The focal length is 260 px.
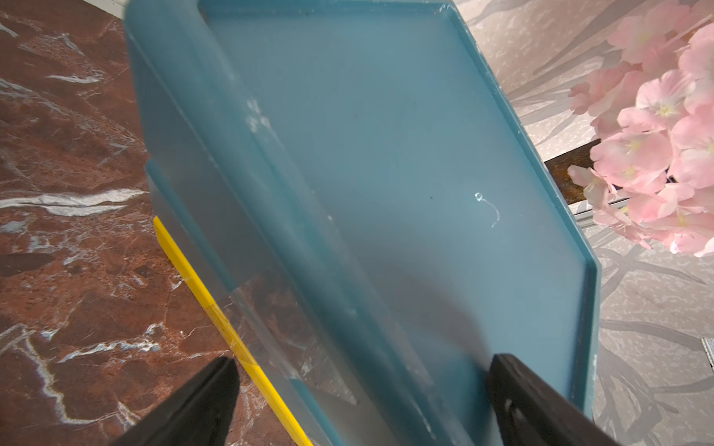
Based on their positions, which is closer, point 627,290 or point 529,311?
point 529,311

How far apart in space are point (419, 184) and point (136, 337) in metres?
0.248

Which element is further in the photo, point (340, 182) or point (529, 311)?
point (529, 311)

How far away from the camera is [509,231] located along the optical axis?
140 mm

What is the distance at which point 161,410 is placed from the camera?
0.070m

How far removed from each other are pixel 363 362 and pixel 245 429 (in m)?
0.236

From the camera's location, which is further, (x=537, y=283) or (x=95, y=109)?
(x=95, y=109)

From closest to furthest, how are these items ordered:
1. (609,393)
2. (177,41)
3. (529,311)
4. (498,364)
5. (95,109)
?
(177,41) → (498,364) → (529,311) → (95,109) → (609,393)

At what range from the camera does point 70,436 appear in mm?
182

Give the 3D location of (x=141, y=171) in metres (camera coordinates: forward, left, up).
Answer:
(0.247, 0.199, 0.045)

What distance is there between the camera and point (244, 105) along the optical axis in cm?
6.7

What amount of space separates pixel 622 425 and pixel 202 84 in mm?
928

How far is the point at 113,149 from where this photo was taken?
0.240 m

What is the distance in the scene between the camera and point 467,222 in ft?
0.390

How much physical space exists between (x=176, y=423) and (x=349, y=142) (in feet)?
0.291

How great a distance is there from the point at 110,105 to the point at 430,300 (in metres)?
0.327

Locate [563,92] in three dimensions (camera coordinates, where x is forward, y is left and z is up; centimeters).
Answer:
(38.1, -30.5, 18.1)

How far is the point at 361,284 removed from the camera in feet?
0.223

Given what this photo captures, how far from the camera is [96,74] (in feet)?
0.819

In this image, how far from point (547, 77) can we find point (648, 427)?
28.09 inches

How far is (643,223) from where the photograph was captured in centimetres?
21.5

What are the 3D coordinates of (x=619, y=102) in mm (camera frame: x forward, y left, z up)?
(200, -205, 88)

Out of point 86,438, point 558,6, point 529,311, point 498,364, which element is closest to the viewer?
point 498,364
